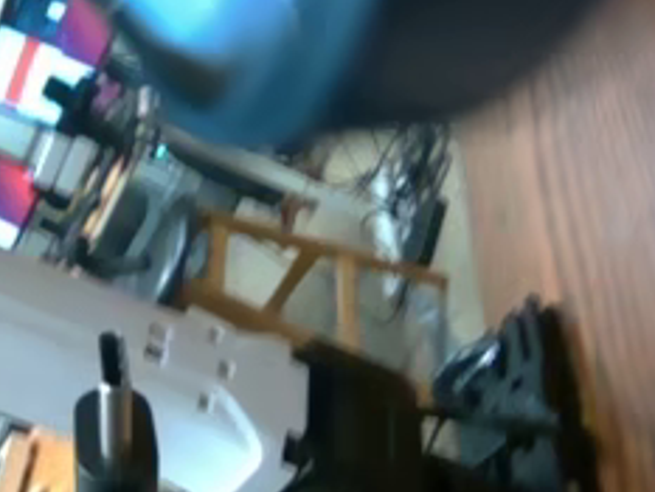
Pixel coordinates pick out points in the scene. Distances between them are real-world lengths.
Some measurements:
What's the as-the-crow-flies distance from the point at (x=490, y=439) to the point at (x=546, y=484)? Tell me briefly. I get 0.050 m.
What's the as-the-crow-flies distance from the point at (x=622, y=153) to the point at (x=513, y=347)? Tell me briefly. I get 0.124 m.
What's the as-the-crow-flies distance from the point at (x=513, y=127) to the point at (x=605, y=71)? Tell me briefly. I get 0.082 m.
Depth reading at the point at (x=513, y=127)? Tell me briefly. About 0.670 m.
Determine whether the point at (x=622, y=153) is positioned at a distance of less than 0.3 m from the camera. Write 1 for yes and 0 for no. 0
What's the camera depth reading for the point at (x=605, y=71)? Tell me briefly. 0.603 m or so.
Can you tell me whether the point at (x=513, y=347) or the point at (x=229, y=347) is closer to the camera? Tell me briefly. The point at (x=229, y=347) is closer.
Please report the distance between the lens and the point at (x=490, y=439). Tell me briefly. The camera is 0.501 m from the point at (x=490, y=439).
